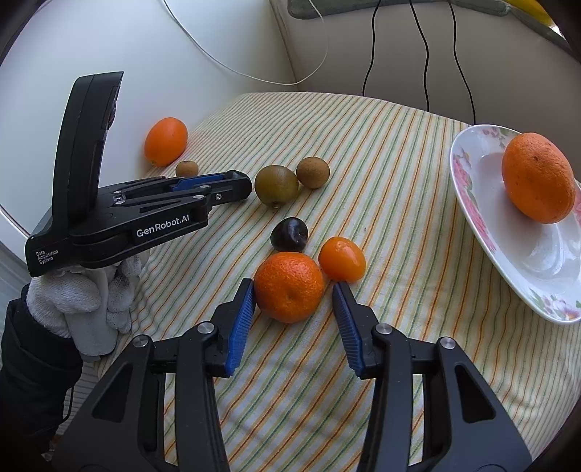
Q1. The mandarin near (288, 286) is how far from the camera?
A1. 10.2cm.

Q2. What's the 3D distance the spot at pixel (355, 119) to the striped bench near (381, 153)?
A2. 6.2cm.

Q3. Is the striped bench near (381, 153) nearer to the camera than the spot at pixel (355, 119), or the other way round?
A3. The striped bench near (381, 153).

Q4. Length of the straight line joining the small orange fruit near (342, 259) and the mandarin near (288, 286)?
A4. 3.4cm.

